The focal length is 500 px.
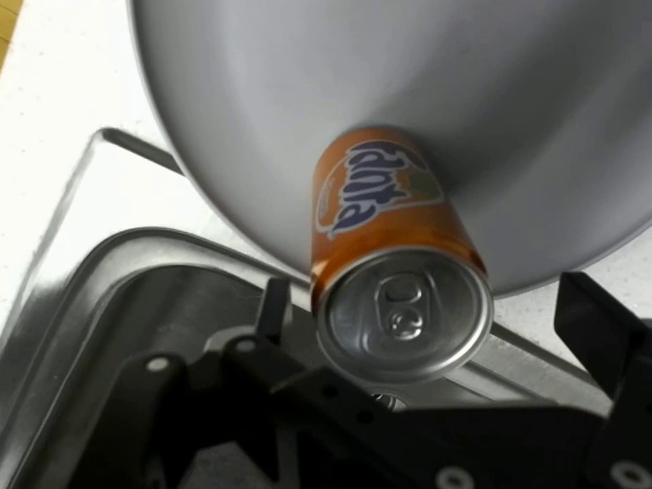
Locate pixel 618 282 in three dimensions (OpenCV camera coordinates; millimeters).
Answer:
(164, 21, 277)

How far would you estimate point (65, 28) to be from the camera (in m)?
0.204

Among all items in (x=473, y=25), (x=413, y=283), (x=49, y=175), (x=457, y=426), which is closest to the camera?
(x=457, y=426)

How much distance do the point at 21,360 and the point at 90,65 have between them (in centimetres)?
17.8

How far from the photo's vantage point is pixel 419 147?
0.750 feet

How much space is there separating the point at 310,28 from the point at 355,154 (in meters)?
0.057

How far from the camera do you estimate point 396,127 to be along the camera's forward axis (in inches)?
8.82

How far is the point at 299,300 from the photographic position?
0.898ft

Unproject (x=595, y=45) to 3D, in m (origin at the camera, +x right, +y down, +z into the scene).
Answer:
(0.115, -0.085, 0.210)

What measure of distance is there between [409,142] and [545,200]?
0.268 ft

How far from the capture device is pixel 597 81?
0.712ft

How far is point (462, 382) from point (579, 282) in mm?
178

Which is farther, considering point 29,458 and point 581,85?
point 29,458

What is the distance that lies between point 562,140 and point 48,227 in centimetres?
25.2

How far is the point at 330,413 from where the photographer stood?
0.083m

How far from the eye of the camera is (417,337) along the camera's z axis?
0.481ft

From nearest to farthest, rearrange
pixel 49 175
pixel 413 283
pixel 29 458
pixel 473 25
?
pixel 413 283 < pixel 473 25 < pixel 49 175 < pixel 29 458

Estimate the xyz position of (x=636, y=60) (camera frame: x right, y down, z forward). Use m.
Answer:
(0.135, -0.080, 0.213)

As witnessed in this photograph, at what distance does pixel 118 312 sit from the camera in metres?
0.286

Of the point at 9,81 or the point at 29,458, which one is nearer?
the point at 9,81

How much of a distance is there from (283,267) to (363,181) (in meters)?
0.085

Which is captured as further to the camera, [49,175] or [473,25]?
[49,175]

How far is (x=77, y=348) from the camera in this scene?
0.294 m
